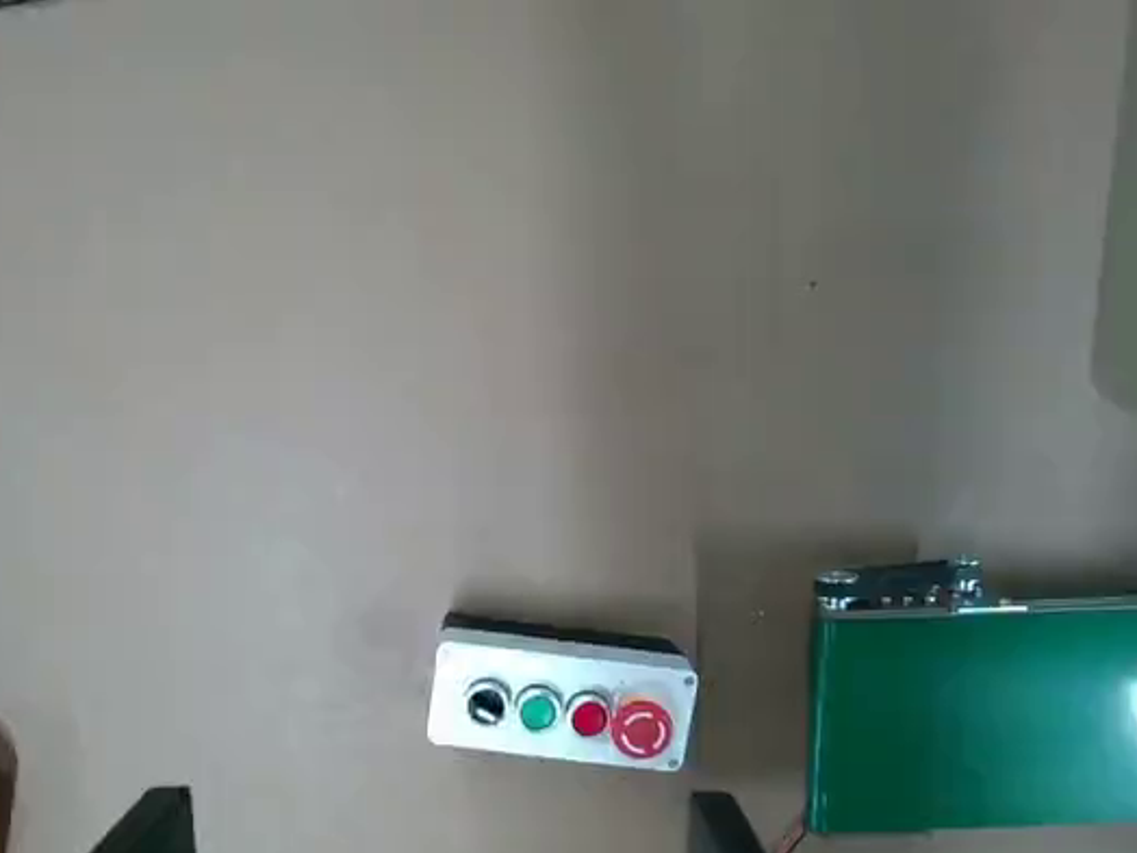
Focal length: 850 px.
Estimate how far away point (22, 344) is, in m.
0.566
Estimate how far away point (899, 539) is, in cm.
59.8
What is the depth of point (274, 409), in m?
0.576
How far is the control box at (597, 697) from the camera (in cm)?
55.0
